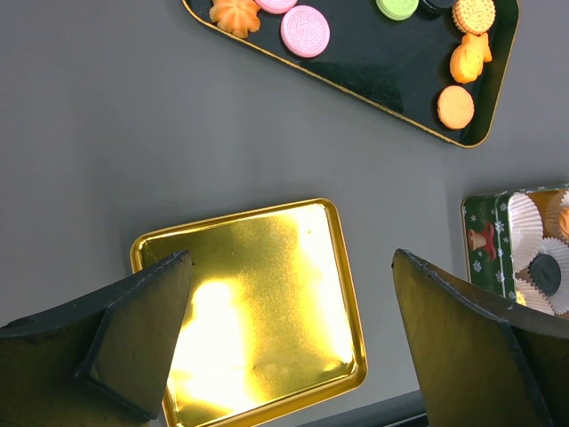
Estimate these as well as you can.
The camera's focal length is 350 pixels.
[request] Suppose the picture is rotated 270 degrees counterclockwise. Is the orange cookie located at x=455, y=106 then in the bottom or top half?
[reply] Bottom.
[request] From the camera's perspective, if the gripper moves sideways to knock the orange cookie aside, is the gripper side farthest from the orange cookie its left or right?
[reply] Left.
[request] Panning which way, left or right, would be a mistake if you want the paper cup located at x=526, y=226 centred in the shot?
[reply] Left.
